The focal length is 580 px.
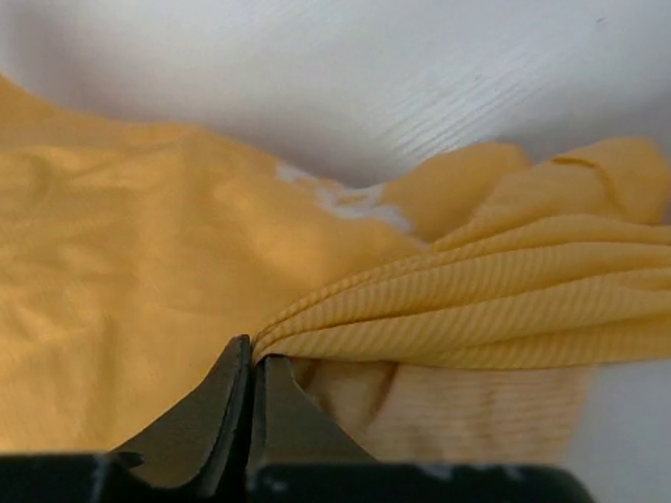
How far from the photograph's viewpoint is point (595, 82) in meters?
0.259

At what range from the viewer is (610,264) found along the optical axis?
179mm

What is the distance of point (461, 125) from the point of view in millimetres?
277

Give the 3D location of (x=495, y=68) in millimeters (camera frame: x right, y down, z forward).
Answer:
(71, -82, 269)

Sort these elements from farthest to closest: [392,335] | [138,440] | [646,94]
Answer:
[646,94]
[392,335]
[138,440]

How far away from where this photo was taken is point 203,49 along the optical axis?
0.309m

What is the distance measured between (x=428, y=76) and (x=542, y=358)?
15.4cm

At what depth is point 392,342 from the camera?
0.503 ft

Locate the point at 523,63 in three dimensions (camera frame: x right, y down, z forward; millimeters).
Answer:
(82, -82, 266)

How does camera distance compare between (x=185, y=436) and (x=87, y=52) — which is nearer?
(x=185, y=436)

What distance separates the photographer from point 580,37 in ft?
0.846

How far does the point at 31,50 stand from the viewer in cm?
34.1

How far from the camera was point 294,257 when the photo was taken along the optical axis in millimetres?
182

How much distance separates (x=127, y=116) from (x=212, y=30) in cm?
7.2

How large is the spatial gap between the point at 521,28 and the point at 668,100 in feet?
0.219

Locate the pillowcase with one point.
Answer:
[35, 248]

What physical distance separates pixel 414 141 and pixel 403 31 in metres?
0.051

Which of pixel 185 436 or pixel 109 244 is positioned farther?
pixel 109 244
